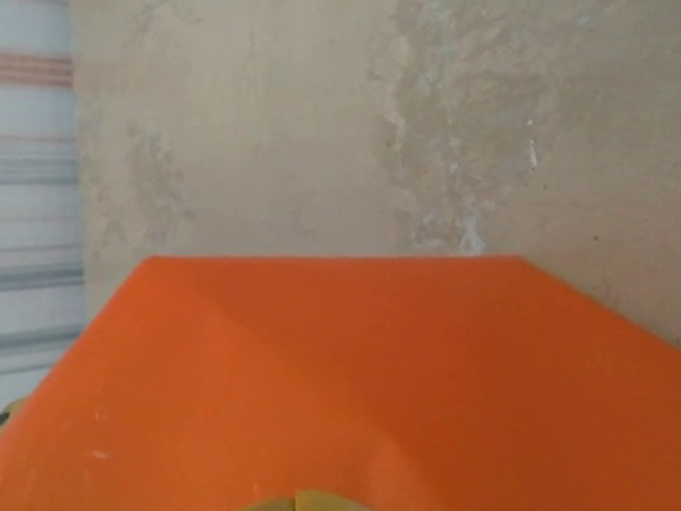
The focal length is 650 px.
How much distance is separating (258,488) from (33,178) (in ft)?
2.21

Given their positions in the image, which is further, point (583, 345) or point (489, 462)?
point (583, 345)

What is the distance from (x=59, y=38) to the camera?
0.69m

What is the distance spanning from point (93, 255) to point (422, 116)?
0.48 m

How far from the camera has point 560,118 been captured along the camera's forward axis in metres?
0.23

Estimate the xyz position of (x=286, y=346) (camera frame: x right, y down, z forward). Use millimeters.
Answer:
(-12, 19, 135)

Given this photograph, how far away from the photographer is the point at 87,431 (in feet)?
0.39

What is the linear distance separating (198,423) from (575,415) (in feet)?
0.29

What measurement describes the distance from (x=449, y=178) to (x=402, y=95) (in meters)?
0.05

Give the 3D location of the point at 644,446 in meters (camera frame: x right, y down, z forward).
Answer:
(0.068, 0.043, 0.146)

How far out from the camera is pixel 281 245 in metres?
0.38

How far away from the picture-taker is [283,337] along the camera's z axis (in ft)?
0.45

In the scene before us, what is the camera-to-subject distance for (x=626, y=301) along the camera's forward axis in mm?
218

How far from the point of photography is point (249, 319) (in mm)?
142

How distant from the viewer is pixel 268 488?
0.11 m

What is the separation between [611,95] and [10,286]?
65.3cm

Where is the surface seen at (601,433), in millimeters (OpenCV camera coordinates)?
(58, 40, 146)

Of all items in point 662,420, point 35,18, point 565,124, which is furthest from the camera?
point 35,18

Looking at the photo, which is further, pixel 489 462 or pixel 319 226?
pixel 319 226

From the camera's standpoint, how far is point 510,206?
25.2cm

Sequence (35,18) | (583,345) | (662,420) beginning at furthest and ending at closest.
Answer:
(35,18), (583,345), (662,420)

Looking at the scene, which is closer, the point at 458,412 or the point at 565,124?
the point at 458,412

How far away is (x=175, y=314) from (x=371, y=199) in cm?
18.3
